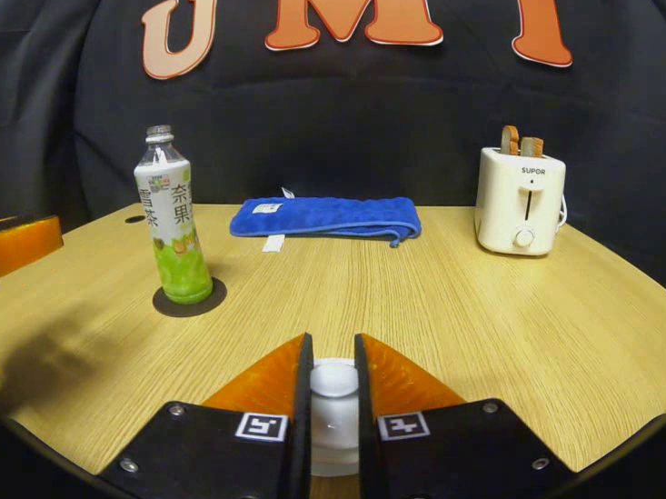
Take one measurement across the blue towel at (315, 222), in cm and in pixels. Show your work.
Physical size ≈ 35.3 cm
Opposite edges: (231, 222), (420, 222)
Apparent size = 420 − 231 = 189 px
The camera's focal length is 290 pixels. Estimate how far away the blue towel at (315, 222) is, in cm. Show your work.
Depth = focal length × physical size / apparent size = 290 × 35.3 / 189 = 54.2 cm
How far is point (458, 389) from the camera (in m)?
0.163
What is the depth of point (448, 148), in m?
0.564
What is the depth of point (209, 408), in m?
0.068
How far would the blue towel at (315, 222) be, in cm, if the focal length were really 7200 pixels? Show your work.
Depth = focal length × physical size / apparent size = 7200 × 35.3 / 189 = 1344.8 cm
